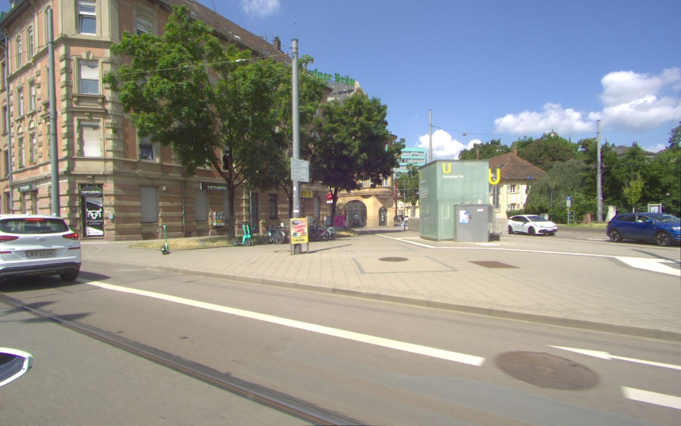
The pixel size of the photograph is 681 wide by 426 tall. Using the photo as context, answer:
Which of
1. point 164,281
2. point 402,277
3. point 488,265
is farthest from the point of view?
point 488,265

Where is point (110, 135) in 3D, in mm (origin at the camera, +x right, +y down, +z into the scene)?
(-14091, -4945, 21245)

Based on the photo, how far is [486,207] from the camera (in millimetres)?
17200

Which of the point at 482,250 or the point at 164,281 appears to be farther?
the point at 482,250

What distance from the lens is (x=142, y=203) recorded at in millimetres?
22980

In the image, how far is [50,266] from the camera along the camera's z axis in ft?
24.8

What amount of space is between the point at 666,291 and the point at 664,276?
2.02 m

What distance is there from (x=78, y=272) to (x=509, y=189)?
64235 mm

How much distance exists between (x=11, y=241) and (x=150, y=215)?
17419 mm

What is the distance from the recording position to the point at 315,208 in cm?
3866

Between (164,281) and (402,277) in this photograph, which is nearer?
(402,277)

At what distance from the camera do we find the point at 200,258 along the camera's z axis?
472 inches

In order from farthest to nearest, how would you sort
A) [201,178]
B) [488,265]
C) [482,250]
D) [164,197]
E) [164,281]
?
[201,178] → [164,197] → [482,250] → [488,265] → [164,281]

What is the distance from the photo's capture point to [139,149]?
74.1ft

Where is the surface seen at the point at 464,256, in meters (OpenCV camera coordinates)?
(4.01, 1.16, 11.28)

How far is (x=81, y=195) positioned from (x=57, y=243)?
1644 cm

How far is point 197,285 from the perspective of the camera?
790cm

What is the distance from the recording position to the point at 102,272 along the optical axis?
389 inches

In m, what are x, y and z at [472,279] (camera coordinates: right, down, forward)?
(2.92, 1.27, 7.74)

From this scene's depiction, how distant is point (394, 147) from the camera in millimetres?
32531

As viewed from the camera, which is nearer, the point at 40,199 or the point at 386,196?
the point at 40,199

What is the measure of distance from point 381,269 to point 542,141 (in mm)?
84565

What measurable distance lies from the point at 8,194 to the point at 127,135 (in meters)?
14.8
